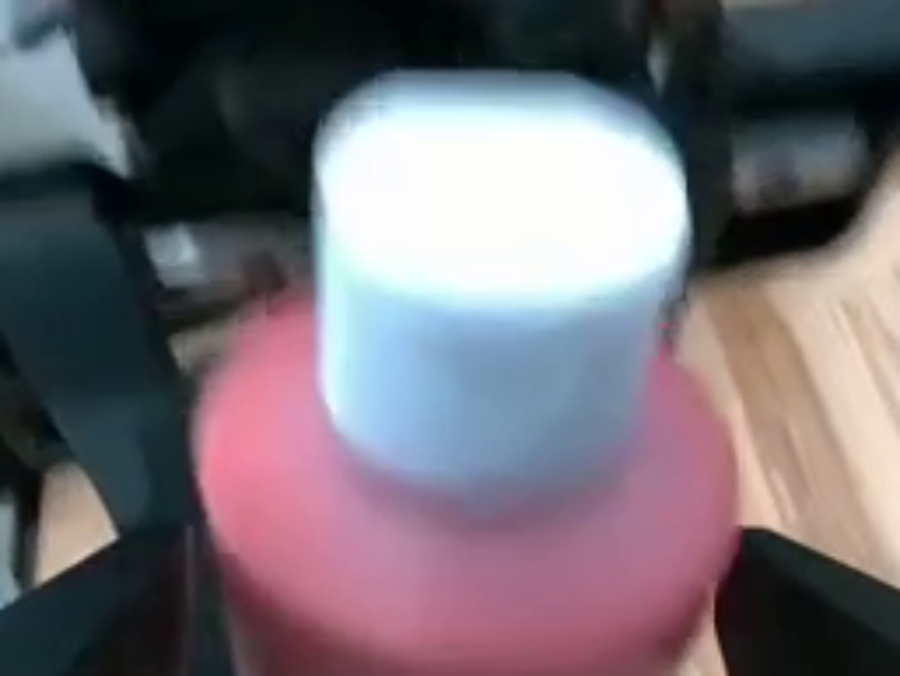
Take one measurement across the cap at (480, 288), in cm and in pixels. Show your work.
Real size ≈ 2.6 cm
Edges: (320, 288), (677, 288)
Apparent size = 677 − 320 = 357 px
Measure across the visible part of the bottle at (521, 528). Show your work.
Real size ≈ 4.4 cm
Edges: (217, 562), (733, 506)
Apparent size = √((733 − 217)² + (562 − 506)²) = 519 px
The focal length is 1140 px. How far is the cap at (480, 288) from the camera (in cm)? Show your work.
Distance from the camera = focal length × real size ÷ apparent size = 1140 × 2.6 ÷ 357 = 8.3 cm
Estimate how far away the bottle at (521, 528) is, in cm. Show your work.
Distance from the camera = focal length × real size ÷ apparent size = 1140 × 4.4 ÷ 519 = 9.7 cm
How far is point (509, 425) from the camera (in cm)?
8.4
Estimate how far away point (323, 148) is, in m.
0.159
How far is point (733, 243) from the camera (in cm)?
19.3
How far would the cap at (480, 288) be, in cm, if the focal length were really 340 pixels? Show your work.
Distance from the camera = focal length × real size ÷ apparent size = 340 × 2.6 ÷ 357 = 2.5 cm
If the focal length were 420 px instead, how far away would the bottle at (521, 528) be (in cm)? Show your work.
Distance from the camera = focal length × real size ÷ apparent size = 420 × 4.4 ÷ 519 = 3.6 cm
